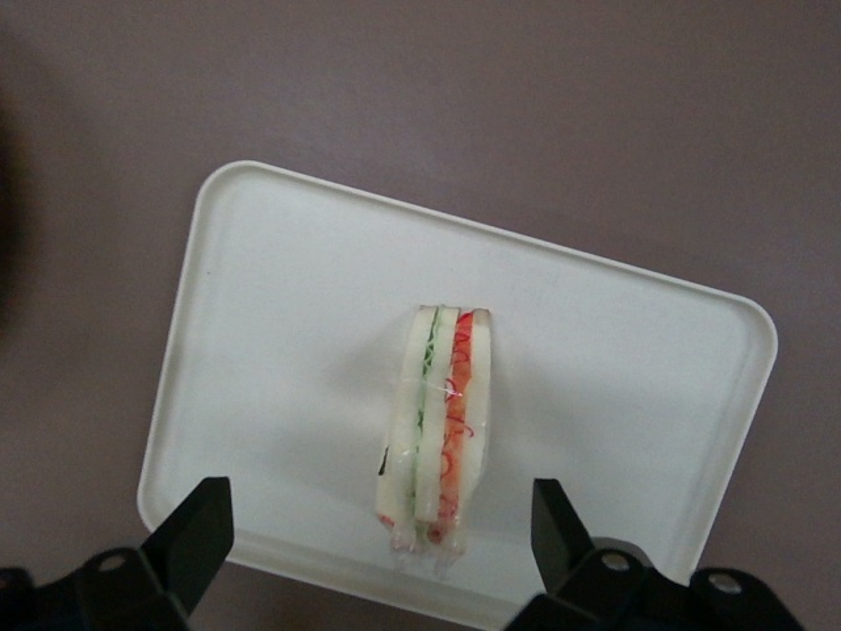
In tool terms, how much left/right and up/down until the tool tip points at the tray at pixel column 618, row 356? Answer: right 0.140 meters, up 0.001 meters
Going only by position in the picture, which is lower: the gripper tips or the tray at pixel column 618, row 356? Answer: the gripper tips
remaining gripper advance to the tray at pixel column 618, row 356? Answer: 0.171 meters
